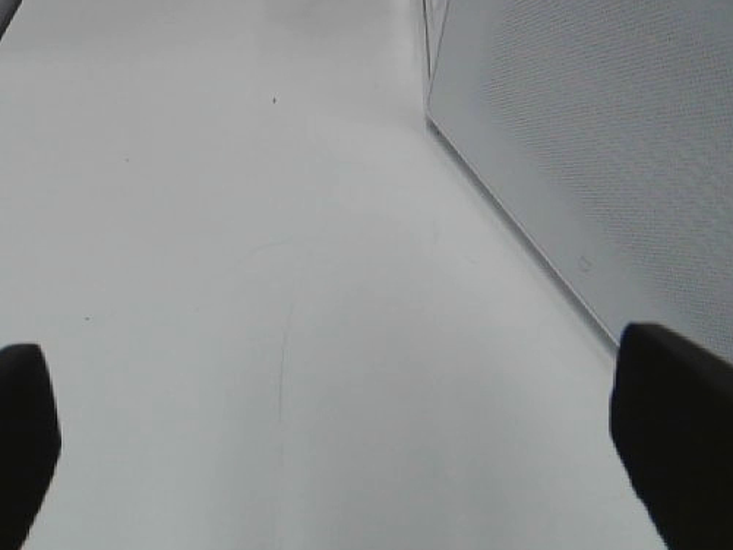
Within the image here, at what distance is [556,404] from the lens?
1.336ft

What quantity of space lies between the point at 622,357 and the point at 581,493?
280 millimetres

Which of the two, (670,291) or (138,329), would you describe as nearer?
(670,291)

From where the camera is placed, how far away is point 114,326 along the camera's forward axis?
410 mm

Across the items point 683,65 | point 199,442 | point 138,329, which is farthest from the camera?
point 138,329

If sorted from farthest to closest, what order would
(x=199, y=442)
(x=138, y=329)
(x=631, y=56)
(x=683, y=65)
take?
(x=138, y=329) > (x=199, y=442) > (x=631, y=56) > (x=683, y=65)

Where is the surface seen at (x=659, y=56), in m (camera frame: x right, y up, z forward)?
(0.133, 0.099, 0.333)

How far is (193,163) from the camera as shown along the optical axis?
49.8cm

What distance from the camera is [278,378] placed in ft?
1.313

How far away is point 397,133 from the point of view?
1.765ft

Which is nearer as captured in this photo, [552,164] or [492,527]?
[492,527]

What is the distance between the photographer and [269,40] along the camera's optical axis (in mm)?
598

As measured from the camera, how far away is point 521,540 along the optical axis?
0.359 meters

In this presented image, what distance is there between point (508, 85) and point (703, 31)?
141 mm

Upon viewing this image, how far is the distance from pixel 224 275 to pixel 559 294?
20.8cm

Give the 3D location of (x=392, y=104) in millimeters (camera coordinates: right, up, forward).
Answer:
(20, 133, 558)

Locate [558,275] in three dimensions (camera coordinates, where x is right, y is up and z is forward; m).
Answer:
(0.122, 0.000, 0.466)

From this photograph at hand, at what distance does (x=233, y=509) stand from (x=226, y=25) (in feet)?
1.361

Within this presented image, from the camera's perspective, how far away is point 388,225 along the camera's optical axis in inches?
18.84

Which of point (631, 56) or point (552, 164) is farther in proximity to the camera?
point (552, 164)

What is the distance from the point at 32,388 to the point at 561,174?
1.175 ft

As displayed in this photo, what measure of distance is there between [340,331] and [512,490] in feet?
0.416

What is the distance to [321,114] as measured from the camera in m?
0.543
